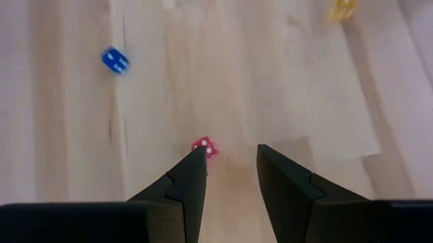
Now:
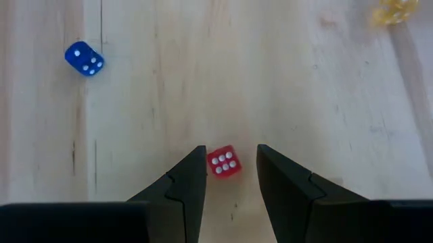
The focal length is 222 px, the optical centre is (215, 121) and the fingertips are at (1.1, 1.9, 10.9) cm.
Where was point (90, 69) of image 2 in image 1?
[119, 67]
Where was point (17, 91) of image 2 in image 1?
[68, 87]
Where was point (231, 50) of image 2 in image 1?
[221, 47]
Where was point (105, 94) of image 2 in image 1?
[130, 86]
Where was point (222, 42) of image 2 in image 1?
[215, 42]
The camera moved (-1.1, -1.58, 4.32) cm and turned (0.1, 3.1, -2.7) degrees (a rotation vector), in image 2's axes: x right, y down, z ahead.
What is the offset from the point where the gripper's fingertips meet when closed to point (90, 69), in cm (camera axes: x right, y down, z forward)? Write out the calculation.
Match in image 1: (119, 67)
Lens distortion: small
Without the rotation = (119, 67) rotated by (-0.1, -3.1, 2.7) degrees = (107, 61)
Disparity in x = 107 - 90 = 17 px
Pixels from centre = 107 - 215 = -108 px
Depth = (focal length × move right - pixels from centre × move ahead) / disparity = (222 × (-1.1) - (-108) × 4.32) / 17 = (-244.2 - (-466.56)) / 17 = 222.36 / 17 = 13.1 cm
Right of the camera = (x - centre x) × depth / focal length = (90 - 215) × 13.1 / 222 = -7.4 cm
Down from the camera = (y - centre y) × depth / focal length = (69 - 121) × 13.1 / 222 = -3.1 cm
From the fingertips = (right, down, depth) - fingertips = (-7.4, -3.1, 13.1) - (1.1, 1.9, 10.9) = (-8.5, -5.0, 2.2) cm
If I closed now, would that point be between the fingertips? no
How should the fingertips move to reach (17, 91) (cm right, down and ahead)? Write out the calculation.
Match in image 1: (68, 87)
Lens distortion: small
Without the rotation = (68, 87) rotated by (-0.1, -3.1, 2.7) degrees = (52, 79)
Disparity in x = 52 - 17 = 35 px
Pixels from centre = 52 - 215 = -163 px
Depth = (focal length × move right - pixels from centre × move ahead) / disparity = (222 × (-1.1) - (-163) × 4.32) / 35 = (-244.2 - (-704.16)) / 35 = 459.96 / 35 = 13.1 cm
Right of the camera ≈ -11.9 cm
Down from the camera ≈ -1.8 cm
From the fingertips = (right, down, depth) - fingertips = (-11.9, -1.8, 13.1) - (1.1, 1.9, 10.9) = (-13.0, -3.7, 2.2) cm
If I closed now, would that point be between the fingertips? no
